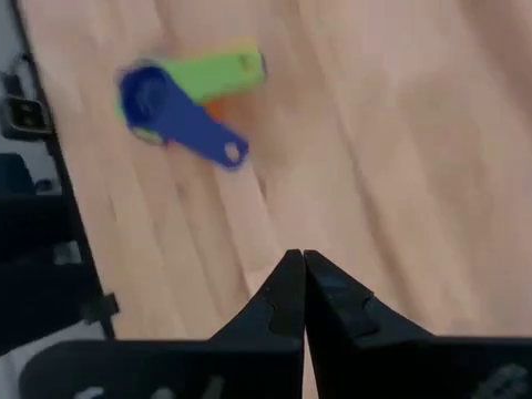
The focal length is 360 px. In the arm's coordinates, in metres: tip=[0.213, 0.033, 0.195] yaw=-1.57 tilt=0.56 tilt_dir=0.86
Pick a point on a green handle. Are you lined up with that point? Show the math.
Green handle: at (214, 67)
Spot straight below the gripper: (392, 223)
Error right in the picture ≈ -0.125 m
Error up in the picture ≈ 0.124 m
Picture right, in the arm's axes = (cos(yaw), sin(yaw)) = (cos(-1.57), sin(-1.57)) = (0.001, -1.000)
Picture up, in the arm's axes = (-sin(yaw), cos(yaw)) = (1.000, 0.001)
Move = error right × picture right + error up × picture up = -0.125 × (0.001, -1.000) + 0.124 × (1.000, 0.001) = (0.124, 0.125) m
New position = tip + move = (0.213, 0.033) + (0.124, 0.125) = (0.337, 0.158) m
Length of the move = √(0.124² + 0.125²) = 0.176 m
Lined up (within 0.02 m)? 0.176 ≥ 0.02, so no
